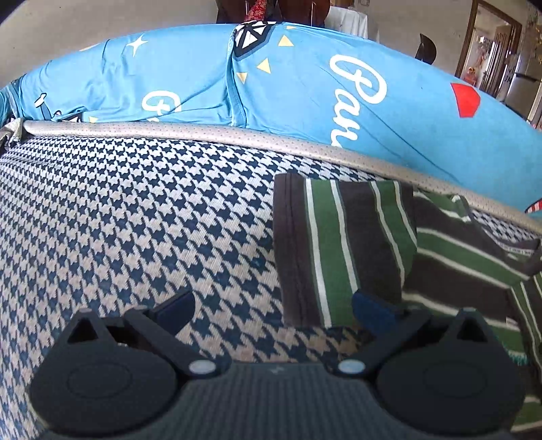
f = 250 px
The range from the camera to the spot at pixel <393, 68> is 0.262 m.
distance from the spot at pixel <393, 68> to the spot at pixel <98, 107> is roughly 0.500 m
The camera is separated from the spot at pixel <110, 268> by 0.194 m.
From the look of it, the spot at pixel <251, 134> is 0.323 m from the camera.
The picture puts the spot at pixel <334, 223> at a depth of 0.239 m.
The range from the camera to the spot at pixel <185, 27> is 0.279 m.
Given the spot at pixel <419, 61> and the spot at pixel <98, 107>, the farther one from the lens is the spot at pixel <98, 107>.
